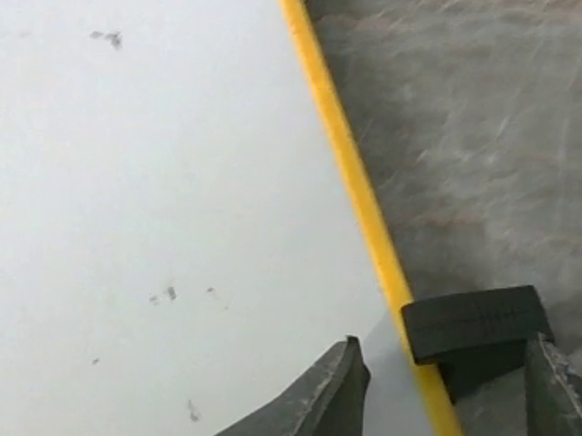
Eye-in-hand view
Q1. From the viewpoint of this shot, is the whiteboard at <2, 174> under 0.5 metres away?
A1. yes

Q2. Tell me the distance between the camera and the spot at <549, 276>. Give it in metres.
A2. In this image, the depth of the spot at <549, 276> is roughly 0.165 metres.

Q3. How far is the spot at <494, 53> from where the picture was taken? Give it in metres.
A3. From where the picture was taken, the spot at <494, 53> is about 0.188 metres away.

Q4. Range to the spot at <403, 209>? Give it in metres.
A4. Relative to the camera, the spot at <403, 209> sits at a depth of 0.194 metres.

Q5. Would you say the spot at <291, 292> is behind the spot at <155, 60>, depth-wise, from the camera's view?
A5. no

